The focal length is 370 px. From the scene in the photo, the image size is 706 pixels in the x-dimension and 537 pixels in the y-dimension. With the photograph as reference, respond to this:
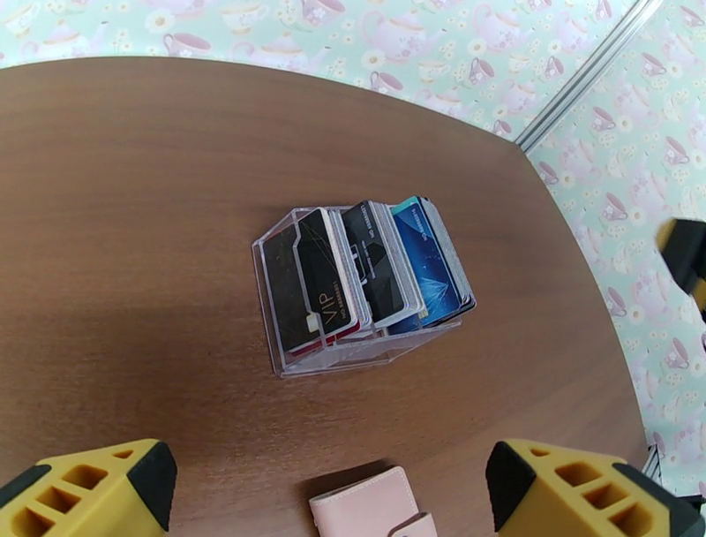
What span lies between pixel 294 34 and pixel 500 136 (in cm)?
51.2

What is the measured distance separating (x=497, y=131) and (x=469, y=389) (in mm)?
615

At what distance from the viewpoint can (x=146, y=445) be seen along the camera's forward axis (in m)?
0.083

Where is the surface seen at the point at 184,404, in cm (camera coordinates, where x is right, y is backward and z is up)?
(-9.2, -20.0, -7.6)

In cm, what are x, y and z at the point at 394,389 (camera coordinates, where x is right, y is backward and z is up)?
(4.2, -26.9, -8.3)

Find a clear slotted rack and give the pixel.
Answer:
[353, 357]

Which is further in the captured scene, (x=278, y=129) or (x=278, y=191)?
(x=278, y=129)

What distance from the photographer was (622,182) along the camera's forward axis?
21.44 inches

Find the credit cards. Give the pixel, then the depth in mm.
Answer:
[374,266], 241 mm

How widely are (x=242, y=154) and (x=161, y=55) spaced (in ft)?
0.765

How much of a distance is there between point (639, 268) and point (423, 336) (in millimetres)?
599

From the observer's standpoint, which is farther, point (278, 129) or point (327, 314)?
point (278, 129)

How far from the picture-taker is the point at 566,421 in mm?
340

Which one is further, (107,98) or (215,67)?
(215,67)

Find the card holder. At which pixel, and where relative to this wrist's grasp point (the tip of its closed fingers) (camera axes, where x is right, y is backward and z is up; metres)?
[366,508], offset (0.016, -0.109, -0.095)

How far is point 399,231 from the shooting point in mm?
264

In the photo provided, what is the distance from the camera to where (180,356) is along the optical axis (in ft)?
0.701

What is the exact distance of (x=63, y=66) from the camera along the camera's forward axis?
0.275 metres

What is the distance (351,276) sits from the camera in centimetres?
23.0

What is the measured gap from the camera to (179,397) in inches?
7.93
